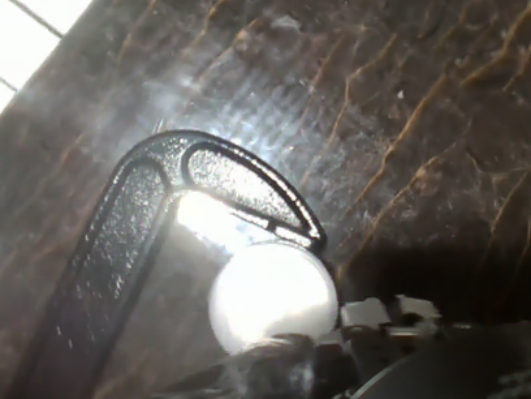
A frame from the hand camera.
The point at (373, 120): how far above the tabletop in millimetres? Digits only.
0

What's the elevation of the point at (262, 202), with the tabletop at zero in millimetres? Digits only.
16

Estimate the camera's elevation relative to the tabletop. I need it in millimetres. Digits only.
381

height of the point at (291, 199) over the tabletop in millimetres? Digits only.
18

